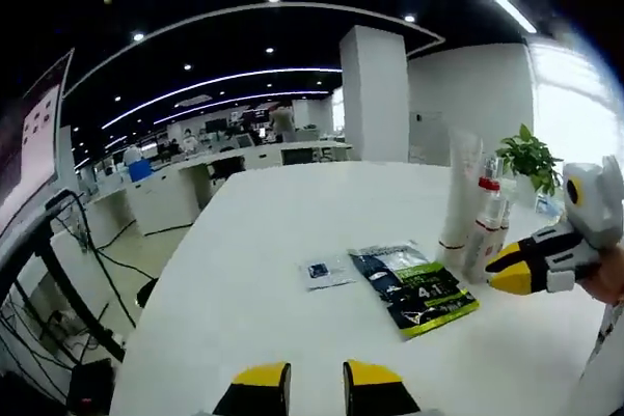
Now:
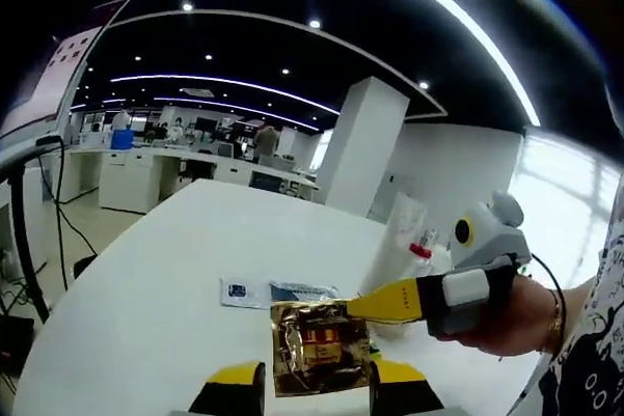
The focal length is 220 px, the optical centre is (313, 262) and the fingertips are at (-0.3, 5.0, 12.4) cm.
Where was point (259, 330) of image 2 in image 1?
[357, 304]
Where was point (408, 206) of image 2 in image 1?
[465, 141]
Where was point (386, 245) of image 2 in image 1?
[457, 186]
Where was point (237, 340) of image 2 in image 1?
[336, 319]
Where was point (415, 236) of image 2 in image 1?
[480, 169]
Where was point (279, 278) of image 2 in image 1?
[355, 246]
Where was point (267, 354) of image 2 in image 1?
[372, 323]
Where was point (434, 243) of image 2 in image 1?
[500, 174]
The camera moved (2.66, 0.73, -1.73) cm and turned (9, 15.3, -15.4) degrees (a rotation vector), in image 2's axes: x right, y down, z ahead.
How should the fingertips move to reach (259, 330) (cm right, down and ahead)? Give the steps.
Match in image 1: (357, 304)
Lens distortion: too large to triangulate
Estimated depth ≈ 23.1 cm
Right of the camera ≈ -6.0 cm
Down from the camera ≈ 7.6 cm
From the fingertips = (right, down, depth) - fingertips = (-6.0, 7.6, 23.1) - (-0.3, 5.0, 12.4) = (-5.7, 2.6, 10.7) cm
If I closed now, would that point be between the fingertips? no
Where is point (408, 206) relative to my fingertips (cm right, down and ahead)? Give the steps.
Match in image 1: (465, 141)
Lens distortion: too large to triangulate
Estimated depth ≈ 25.4 cm
Right of the camera ≈ 12.1 cm
Down from the camera ≈ -7.0 cm
From the fingertips = (right, down, depth) - fingertips = (12.1, -7.0, 25.4) - (-0.3, 5.0, 12.4) = (12.4, -12.0, 13.0) cm
If I closed now, would that point be between the fingertips? no
